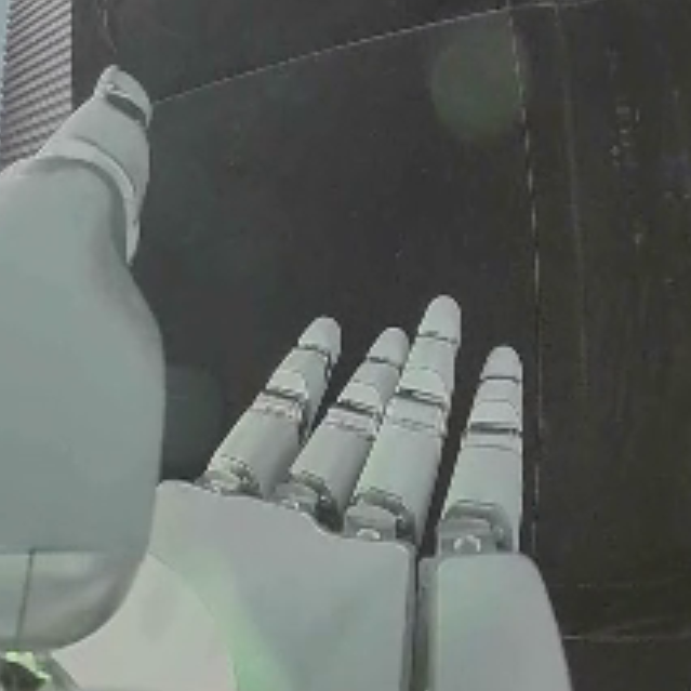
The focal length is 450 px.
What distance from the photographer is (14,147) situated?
102.1 cm

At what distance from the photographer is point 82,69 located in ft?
2.915

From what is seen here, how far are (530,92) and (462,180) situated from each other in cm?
15.1

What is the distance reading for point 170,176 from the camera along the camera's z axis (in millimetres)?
830

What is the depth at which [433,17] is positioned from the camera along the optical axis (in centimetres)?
63.0

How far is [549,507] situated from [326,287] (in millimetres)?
464

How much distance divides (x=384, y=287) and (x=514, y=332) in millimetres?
211

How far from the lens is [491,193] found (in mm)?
658

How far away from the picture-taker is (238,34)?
2.421 ft

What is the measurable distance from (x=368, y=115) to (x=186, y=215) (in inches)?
15.77

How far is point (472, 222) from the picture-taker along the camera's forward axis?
2.209 ft

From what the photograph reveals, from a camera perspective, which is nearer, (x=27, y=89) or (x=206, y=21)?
(x=206, y=21)

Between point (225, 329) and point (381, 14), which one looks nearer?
point (381, 14)

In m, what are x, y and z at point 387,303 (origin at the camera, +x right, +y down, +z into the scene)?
(0.068, -0.053, 0.726)

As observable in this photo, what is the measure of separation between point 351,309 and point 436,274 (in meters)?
0.145

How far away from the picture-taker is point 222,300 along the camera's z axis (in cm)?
82.0

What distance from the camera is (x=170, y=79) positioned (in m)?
0.799

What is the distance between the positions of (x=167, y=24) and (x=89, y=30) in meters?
0.301

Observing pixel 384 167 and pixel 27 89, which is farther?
pixel 27 89

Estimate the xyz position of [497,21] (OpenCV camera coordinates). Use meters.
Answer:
(0.265, -0.377, 0.610)

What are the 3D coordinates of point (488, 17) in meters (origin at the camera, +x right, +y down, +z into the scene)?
(0.251, -0.384, 0.613)
